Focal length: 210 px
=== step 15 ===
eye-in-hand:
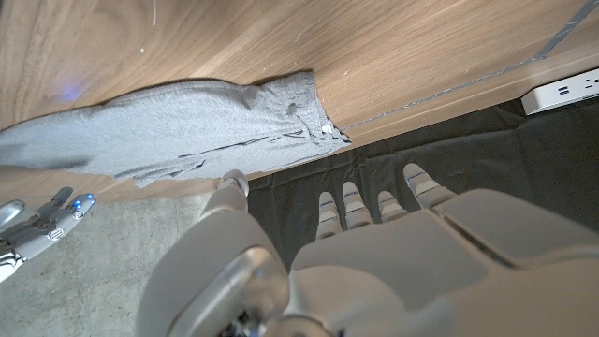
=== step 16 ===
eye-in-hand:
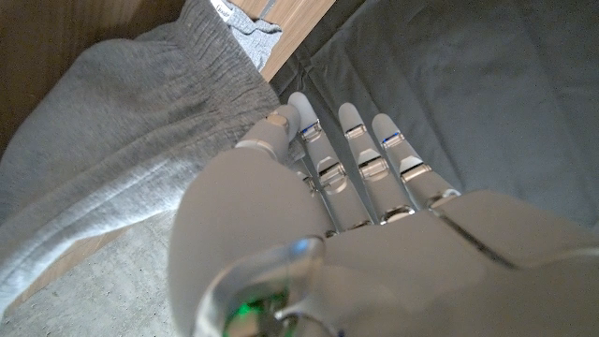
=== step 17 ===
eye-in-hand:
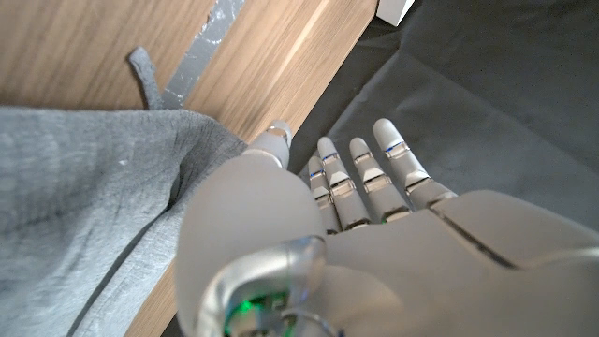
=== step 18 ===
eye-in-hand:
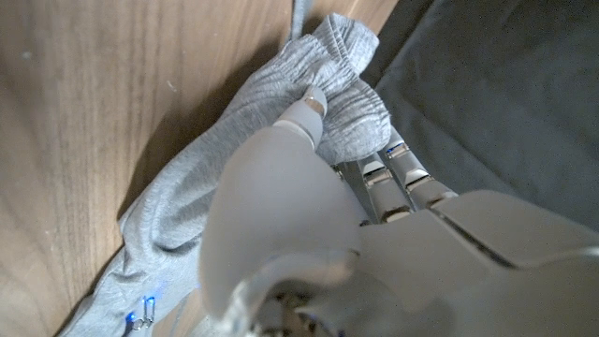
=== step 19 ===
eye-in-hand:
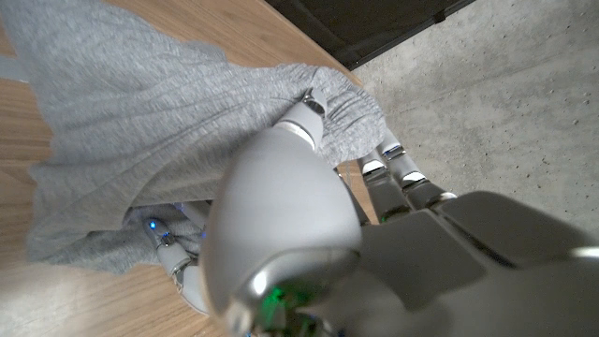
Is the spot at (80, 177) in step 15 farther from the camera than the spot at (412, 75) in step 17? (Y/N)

Y.

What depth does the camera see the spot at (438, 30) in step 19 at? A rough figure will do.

65 cm.

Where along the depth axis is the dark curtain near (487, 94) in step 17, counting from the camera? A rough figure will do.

33 cm.

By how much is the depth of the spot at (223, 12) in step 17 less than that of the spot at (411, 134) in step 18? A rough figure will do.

26 cm.

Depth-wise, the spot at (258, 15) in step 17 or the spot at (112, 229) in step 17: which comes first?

The spot at (112, 229) in step 17.

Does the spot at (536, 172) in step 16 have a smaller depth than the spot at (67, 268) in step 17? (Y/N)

N.

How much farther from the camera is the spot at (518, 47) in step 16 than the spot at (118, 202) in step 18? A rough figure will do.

28 cm.

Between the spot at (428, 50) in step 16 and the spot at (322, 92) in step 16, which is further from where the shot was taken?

The spot at (322, 92) in step 16.

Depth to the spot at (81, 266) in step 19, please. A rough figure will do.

18 cm.

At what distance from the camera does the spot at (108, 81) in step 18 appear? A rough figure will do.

9 cm.

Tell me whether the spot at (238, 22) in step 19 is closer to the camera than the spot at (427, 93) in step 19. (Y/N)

Y.

